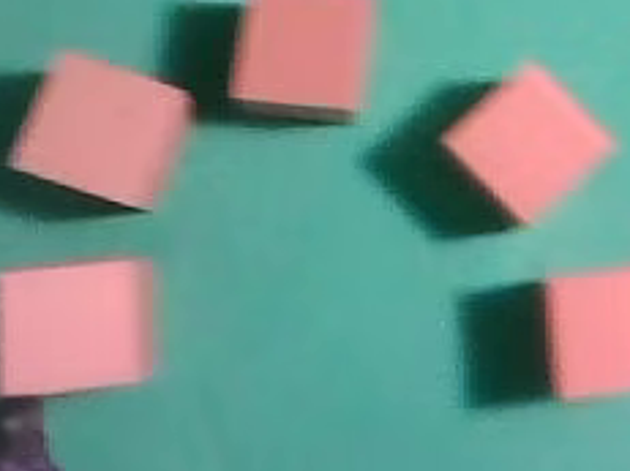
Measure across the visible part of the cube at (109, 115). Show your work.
Actual span ~ 3.1 cm
Edge pixels: (82, 192), (126, 69)
Apparent span = sqrt((126 - 82)**2 + (192 - 69)**2) = 131 px
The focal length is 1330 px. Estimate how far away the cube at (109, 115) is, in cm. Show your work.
Depth = focal length * actual span / apparent span = 1330 * 3.1 / 131 = 31.5 cm
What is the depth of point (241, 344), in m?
0.344
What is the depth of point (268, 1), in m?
0.325
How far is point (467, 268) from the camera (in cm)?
35.3
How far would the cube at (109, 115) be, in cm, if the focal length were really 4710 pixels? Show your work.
Depth = focal length * actual span / apparent span = 4710 * 3.1 / 131 = 111.5 cm
